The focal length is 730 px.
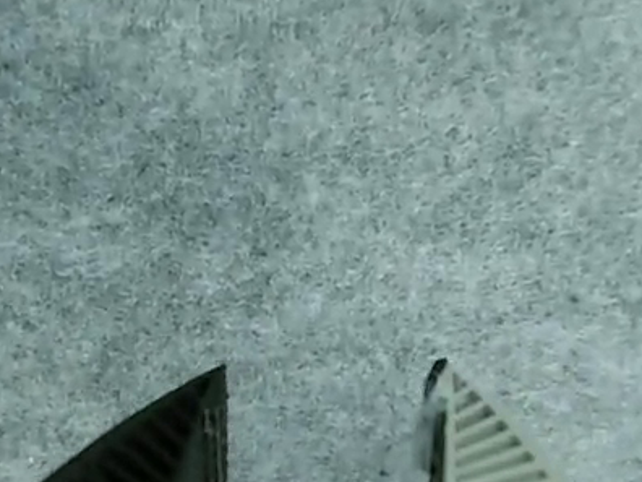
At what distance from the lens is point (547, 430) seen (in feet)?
0.56

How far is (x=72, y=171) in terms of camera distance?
148 mm

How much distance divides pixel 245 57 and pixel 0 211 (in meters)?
0.06

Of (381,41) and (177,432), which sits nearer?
(177,432)

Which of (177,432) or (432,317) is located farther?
(432,317)

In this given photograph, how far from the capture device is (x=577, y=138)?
0.487 feet

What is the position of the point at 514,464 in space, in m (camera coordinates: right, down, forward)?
(0.026, 0.030, 0.101)

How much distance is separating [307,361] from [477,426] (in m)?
0.06

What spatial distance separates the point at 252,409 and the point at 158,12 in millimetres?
88

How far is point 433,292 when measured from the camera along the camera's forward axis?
0.16 meters

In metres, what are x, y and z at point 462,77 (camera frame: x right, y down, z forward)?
(0.027, -0.031, 0.144)

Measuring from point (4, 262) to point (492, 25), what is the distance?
110 millimetres

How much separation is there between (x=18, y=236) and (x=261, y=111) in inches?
2.31

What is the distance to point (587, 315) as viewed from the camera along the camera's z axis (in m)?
0.16

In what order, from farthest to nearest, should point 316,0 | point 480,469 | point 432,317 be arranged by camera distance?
point 432,317
point 316,0
point 480,469

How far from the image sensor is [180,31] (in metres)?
0.14

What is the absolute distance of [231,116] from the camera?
145 mm

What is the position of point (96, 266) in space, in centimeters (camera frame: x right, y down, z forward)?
(-4.9, 0.6, 15.5)

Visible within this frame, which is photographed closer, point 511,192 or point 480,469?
point 480,469

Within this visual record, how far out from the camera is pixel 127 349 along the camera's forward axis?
162 mm

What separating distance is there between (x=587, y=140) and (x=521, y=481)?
0.08 metres

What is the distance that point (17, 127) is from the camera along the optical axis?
145 millimetres

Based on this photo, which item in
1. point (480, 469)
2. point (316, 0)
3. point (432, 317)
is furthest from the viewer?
point (432, 317)
